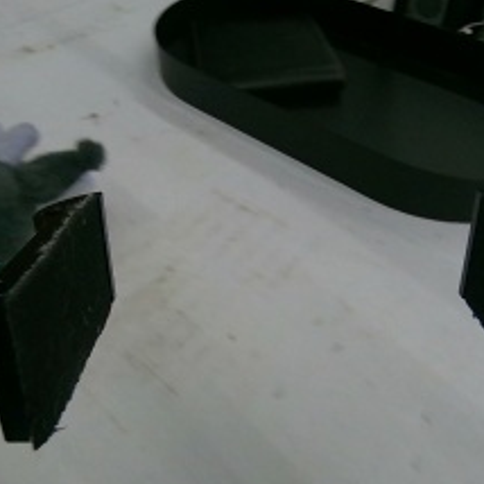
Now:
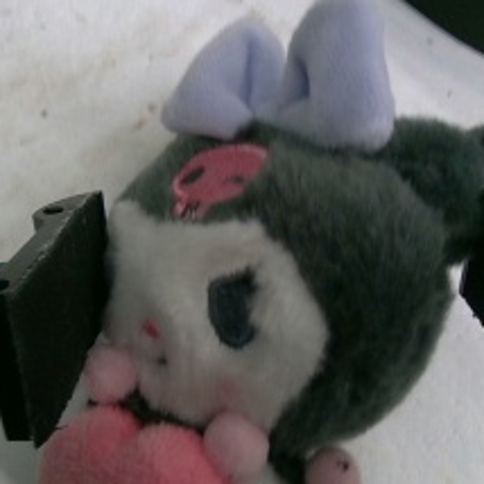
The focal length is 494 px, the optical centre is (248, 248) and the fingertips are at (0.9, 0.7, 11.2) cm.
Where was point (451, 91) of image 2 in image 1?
[385, 241]
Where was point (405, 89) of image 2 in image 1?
[346, 242]
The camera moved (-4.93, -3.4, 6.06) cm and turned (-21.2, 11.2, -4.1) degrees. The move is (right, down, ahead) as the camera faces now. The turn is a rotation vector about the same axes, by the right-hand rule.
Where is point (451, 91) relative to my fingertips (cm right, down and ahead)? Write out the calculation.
Match in image 1: (385, 241)
Lens distortion: small
Without the rotation = (385, 241) rotated by (21.2, -11.2, 4.1) degrees = (297, 59)
Parallax in x = 297 − 451 = -154 px
Pixels from centre = 297 − 248 = 49 px
Depth = (focal length × move right − pixels from centre × move ahead) ÷ parallax = (494 × (-4.93) − 49 × 6.06) ÷ (-154) = (-2435.42 − 296.94) ÷ (-154) = -2732.36 ÷ (-154) = 17.7 cm
Right of the camera = (x − centre x) × depth ÷ focal length = (451 − 248) × 17.7 ÷ 494 = 7.3 cm
Down from the camera = (y − centre y) × depth ÷ focal length = (91 − 248) × 17.7 ÷ 494 = -5.6 cm
From the fingertips = (right, down, depth) − fingertips = (7.3, -5.6, 17.7) − (0.9, 0.7, 11.2) = (6.4, -6.3, 6.5) cm
If I closed now, would that point be between the fingertips? no
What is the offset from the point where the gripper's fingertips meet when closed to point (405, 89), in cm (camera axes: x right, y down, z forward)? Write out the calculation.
Match in image 1: (346, 242)
Lens distortion: small
Without the rotation = (346, 242) rotated by (21.2, -11.2, 4.1) degrees = (258, 55)
Parallax in x = 258 − 405 = -147 px
Pixels from centre = 258 − 248 = 10 px
Depth = (focal length × move right − pixels from centre × move ahead) ÷ parallax = (494 × (-4.93) − 10 × 6.06) ÷ (-147) = (-2435.42 − 60.6) ÷ (-147) = -2496.02 ÷ (-147) = 17.0 cm
Right of the camera = (x − centre x) × depth ÷ focal length = (405 − 248) × 17.0 ÷ 494 = 5.4 cm
Down from the camera = (y − centre y) × depth ÷ focal length = (89 − 248) × 17.0 ÷ 494 = -5.5 cm
From the fingertips = (right, down, depth) − fingertips = (5.4, -5.5, 17.0) − (0.9, 0.7, 11.2) = (4.5, -6.2, 5.8) cm
If I closed now, would that point be between the fingertips? no
